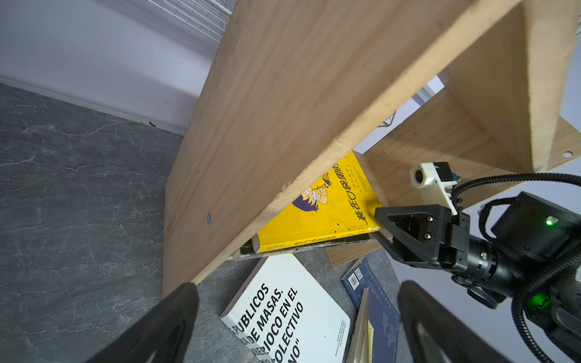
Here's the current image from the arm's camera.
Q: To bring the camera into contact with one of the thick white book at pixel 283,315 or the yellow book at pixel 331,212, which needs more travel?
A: the thick white book
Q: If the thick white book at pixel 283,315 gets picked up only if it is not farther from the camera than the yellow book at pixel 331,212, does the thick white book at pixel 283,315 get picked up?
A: no
